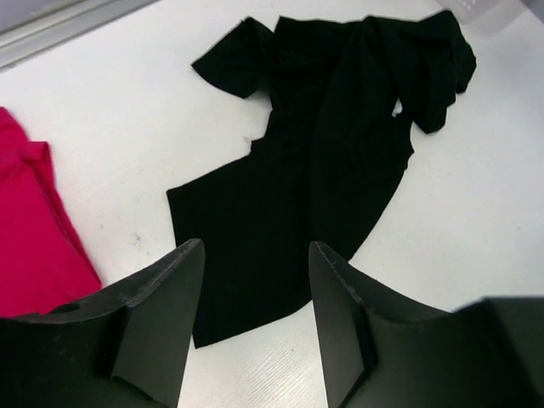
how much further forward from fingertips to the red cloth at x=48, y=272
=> About 0.085 metres.
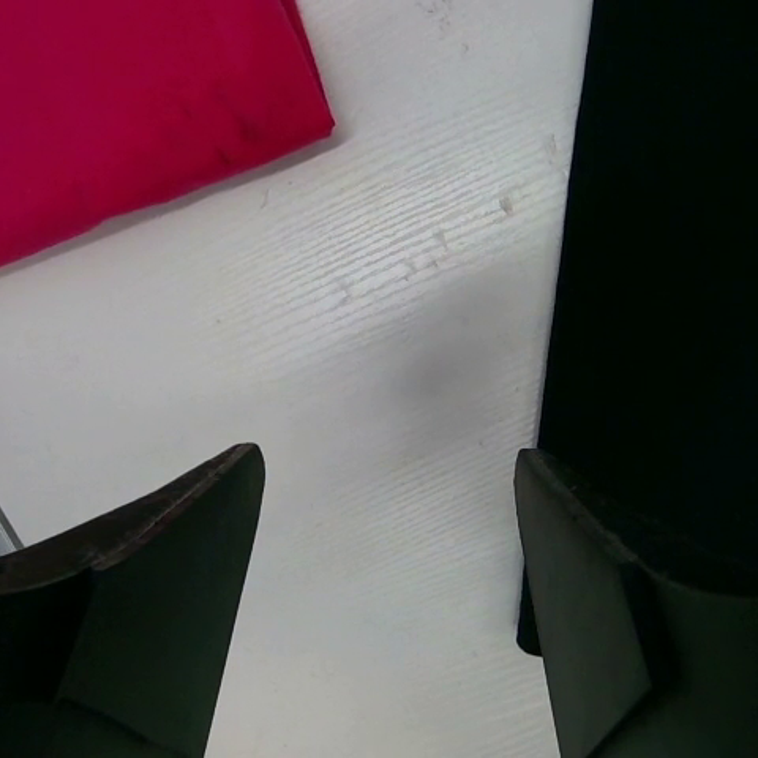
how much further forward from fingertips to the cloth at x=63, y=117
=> About 0.143 metres.
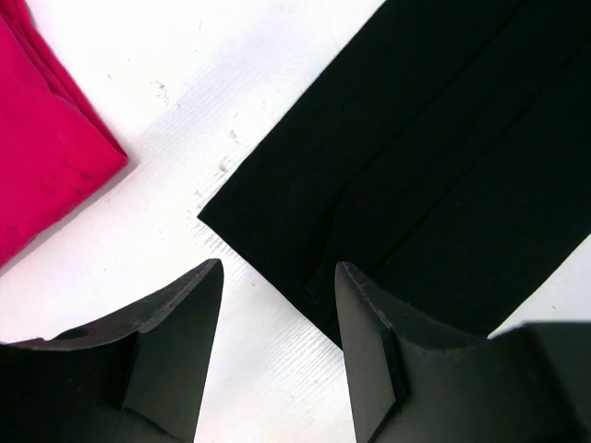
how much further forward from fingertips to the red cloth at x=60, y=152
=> About 0.134 metres.
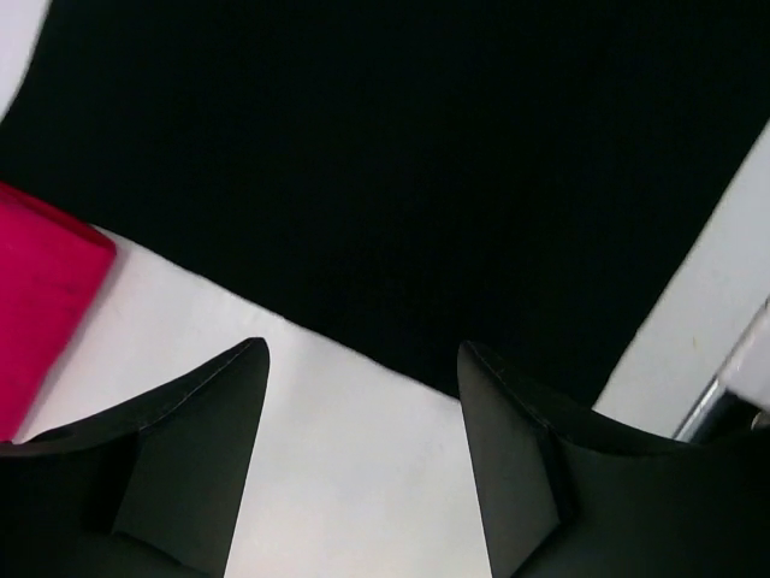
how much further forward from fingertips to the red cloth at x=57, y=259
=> About 0.106 metres.
